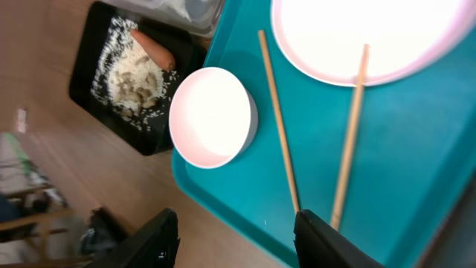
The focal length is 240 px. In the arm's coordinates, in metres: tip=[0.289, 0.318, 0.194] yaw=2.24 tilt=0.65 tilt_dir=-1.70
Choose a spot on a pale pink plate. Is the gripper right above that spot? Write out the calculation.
Pale pink plate: at (410, 29)
Where the gripper would land: (319, 168)
Error right in the picture ≈ 0.084 m
Error up in the picture ≈ 0.137 m
Picture right, in the arm's axes = (cos(yaw), sin(yaw)) = (cos(2.24), sin(2.24)) = (-0.620, 0.784)
Picture up, in the arm's axes = (-sin(yaw), cos(yaw)) = (-0.784, -0.620)
Move = error right × picture right + error up × picture up = 0.084 × (-0.620, 0.784) + 0.137 × (-0.784, -0.620) = (-0.159, -0.019) m
Goal = tip + move = (0.289, 0.318) + (-0.159, -0.019) = (0.130, 0.299) m
Distance to move = √((-0.159)² + (-0.019)²) = 0.160 m
Lined up (within 0.02 m)? 0.160 ≥ 0.02, so no
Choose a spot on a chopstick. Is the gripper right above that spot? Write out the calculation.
Chopstick: at (358, 97)
Where the gripper would land: (319, 168)
Error right in the picture ≈ 0.039 m
Error up in the picture ≈ 0.071 m
Picture right, in the arm's axes = (cos(yaw), sin(yaw)) = (cos(2.24), sin(2.24)) = (-0.620, 0.784)
Picture up, in the arm's axes = (-sin(yaw), cos(yaw)) = (-0.784, -0.620)
Move = error right × picture right + error up × picture up = 0.039 × (-0.620, 0.784) + 0.071 × (-0.784, -0.620) = (-0.080, -0.013) m
Goal = tip + move = (0.289, 0.318) + (-0.080, -0.013) = (0.209, 0.305) m
Distance to move = √((-0.080)² + (-0.013)²) = 0.081 m
Lined up (within 0.02 m)? 0.081 ≥ 0.02, so no
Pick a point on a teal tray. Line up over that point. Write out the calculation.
Teal tray: at (413, 166)
Where the gripper would land: (319, 168)
Error right in the picture ≈ 0.086 m
Error up in the picture ≈ 0.007 m
Picture right, in the arm's axes = (cos(yaw), sin(yaw)) = (cos(2.24), sin(2.24)) = (-0.620, 0.784)
Picture up, in the arm's axes = (-sin(yaw), cos(yaw)) = (-0.784, -0.620)
Move = error right × picture right + error up × picture up = 0.086 × (-0.620, 0.784) + 0.007 × (-0.784, -0.620) = (-0.059, 0.063) m
Goal = tip + move = (0.289, 0.318) + (-0.059, 0.063) = (0.230, 0.381) m
Distance to move = √((-0.059)² + 0.063²) = 0.086 m
Lined up before moving (within 0.02 m)? 0.086 ≥ 0.02, so no
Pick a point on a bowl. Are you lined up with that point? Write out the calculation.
Bowl: at (213, 112)
Where the gripper would land: (319, 168)
Error right in the picture ≈ -0.140 m
Error up in the picture ≈ 0.070 m
Picture right, in the arm's axes = (cos(yaw), sin(yaw)) = (cos(2.24), sin(2.24)) = (-0.620, 0.784)
Picture up, in the arm's axes = (-sin(yaw), cos(yaw)) = (-0.784, -0.620)
Move = error right × picture right + error up × picture up = -0.140 × (-0.620, 0.784) + 0.070 × (-0.784, -0.620) = (0.032, -0.153) m
Goal = tip + move = (0.289, 0.318) + (0.032, -0.153) = (0.321, 0.165) m
Distance to move = √(0.032² + (-0.153)²) = 0.156 m
Lined up (within 0.02 m)? 0.156 ≥ 0.02, so no
